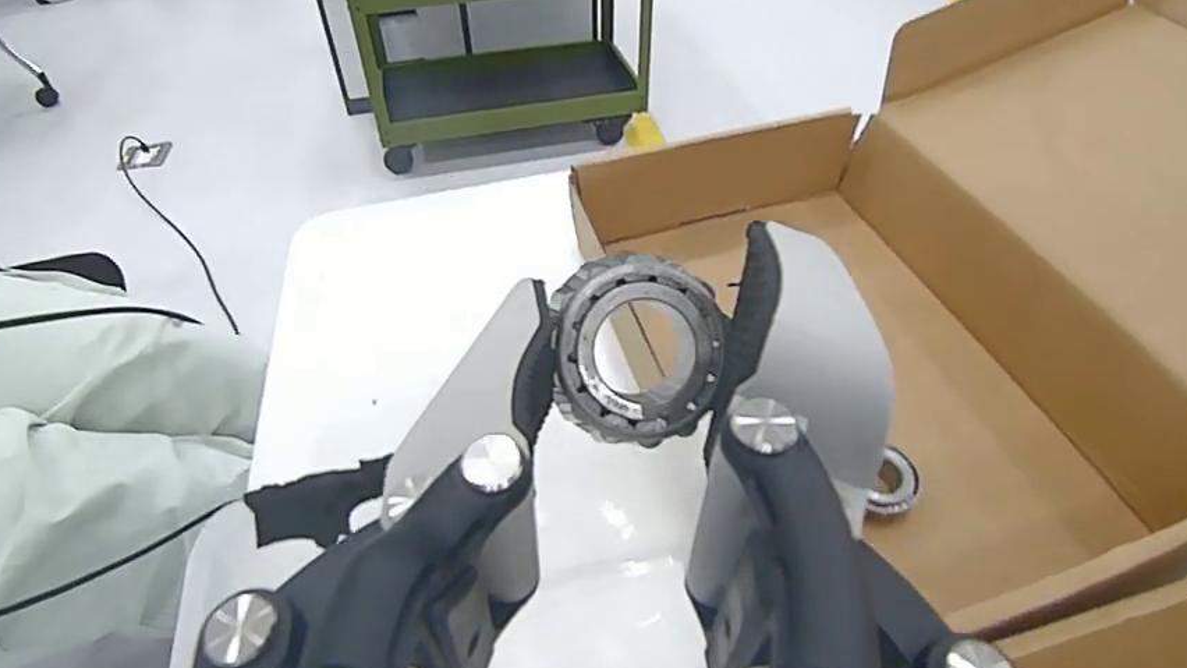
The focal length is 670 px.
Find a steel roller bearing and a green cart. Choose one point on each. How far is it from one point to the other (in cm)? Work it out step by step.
Steel roller bearing: at (606, 286), depth: about 12.1 cm
Green cart: at (489, 92), depth: about 162.5 cm
Difference in the image plane: about 53.8 cm
Depth difference = 162.5 - 12.1 = 150.4 cm
Distance = sqrt(difference in the image plane^2 + depth difference^2) = sqrt(53.8^2 + 150.4^2) = 159.7 cm
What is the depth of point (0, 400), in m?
0.536
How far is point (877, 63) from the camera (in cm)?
185.7
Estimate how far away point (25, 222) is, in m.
1.541
